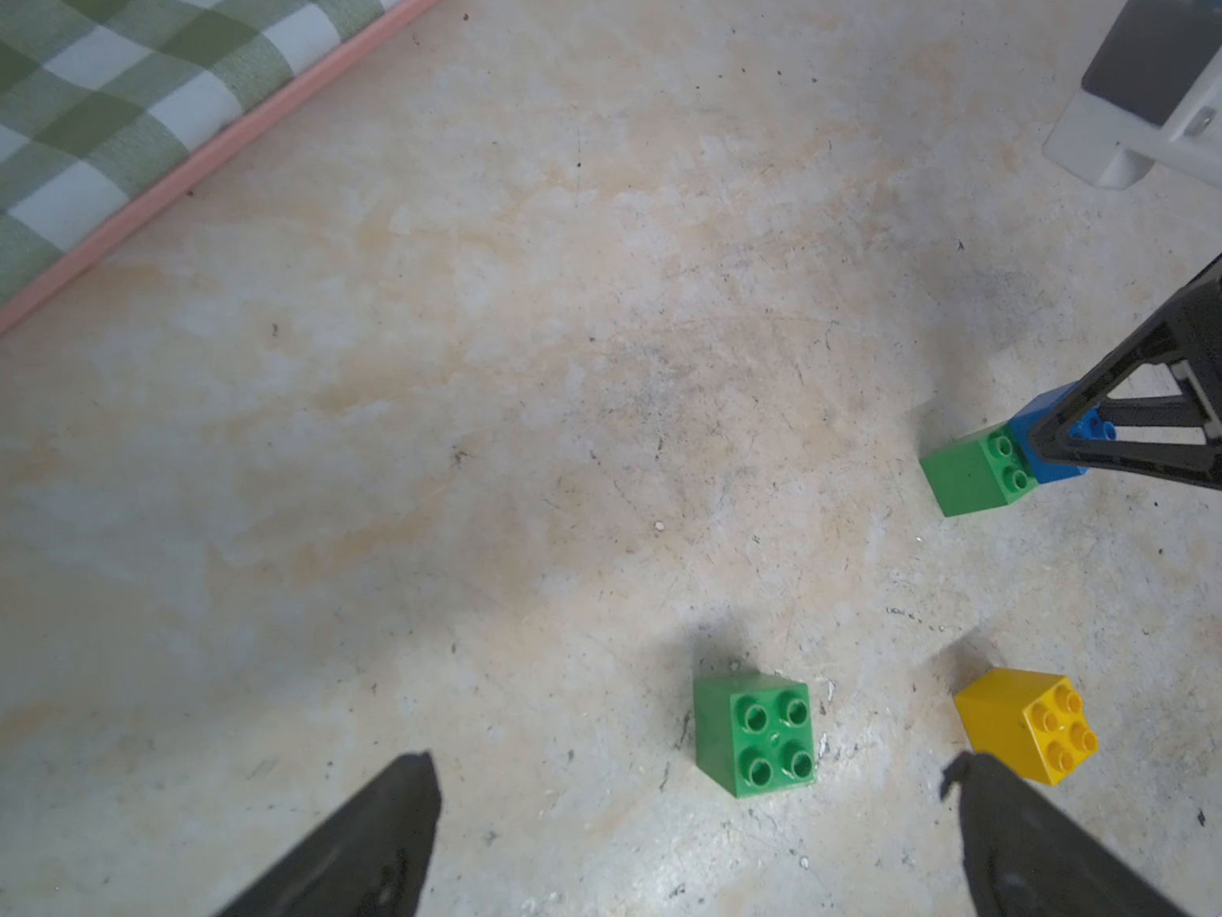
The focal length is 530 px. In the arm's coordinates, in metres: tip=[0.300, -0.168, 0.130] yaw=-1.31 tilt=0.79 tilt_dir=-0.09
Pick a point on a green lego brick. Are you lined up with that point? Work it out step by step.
Green lego brick: pixel (748, 709)
Where the gripper would land, going straight down: (576, 691)
Gap right in the picture ≈ 0.051 m
Gap up in the picture ≈ -0.003 m
Picture right, in the arm's axes = (cos(yaw), sin(yaw)) = (cos(-1.31), sin(-1.31)) = (0.258, -0.966)
Picture up, in the arm's axes = (-sin(yaw), cos(yaw)) = (0.966, 0.258)
Move = gap right · picture right + gap up · picture up = 0.051 · (0.258, -0.966) + (-0.003) · (0.966, 0.258) = (0.010, -0.050) m
New position = tip + move = (0.300, -0.168) + (0.010, -0.050) = (0.310, -0.218) m
Length of the move = √(0.010² + (-0.050)²) = 0.051 m
Lined up (within 0.02 m)? 0.051 ≥ 0.02, so no
